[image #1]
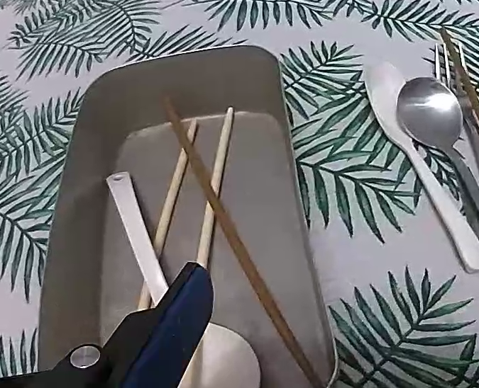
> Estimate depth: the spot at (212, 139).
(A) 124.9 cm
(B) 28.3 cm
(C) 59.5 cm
B
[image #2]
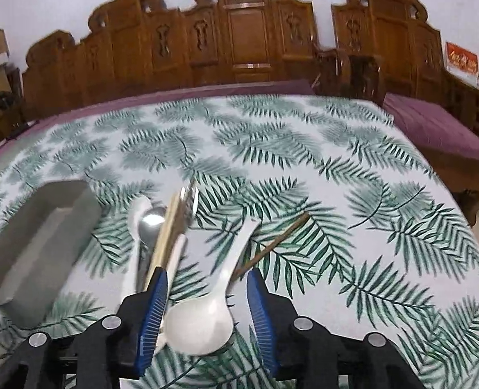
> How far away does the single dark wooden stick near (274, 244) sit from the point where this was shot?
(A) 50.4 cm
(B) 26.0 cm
B
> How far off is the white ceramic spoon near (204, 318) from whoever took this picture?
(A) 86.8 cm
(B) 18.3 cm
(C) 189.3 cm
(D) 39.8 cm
B
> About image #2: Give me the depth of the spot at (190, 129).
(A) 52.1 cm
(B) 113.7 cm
A
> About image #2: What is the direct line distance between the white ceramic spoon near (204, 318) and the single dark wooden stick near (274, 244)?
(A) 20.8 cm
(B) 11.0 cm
B
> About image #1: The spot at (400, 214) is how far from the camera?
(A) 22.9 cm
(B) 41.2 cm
A
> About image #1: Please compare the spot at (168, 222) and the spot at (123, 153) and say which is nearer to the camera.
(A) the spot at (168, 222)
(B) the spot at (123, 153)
A
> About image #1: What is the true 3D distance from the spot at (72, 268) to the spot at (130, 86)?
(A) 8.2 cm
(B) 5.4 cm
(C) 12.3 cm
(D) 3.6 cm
C
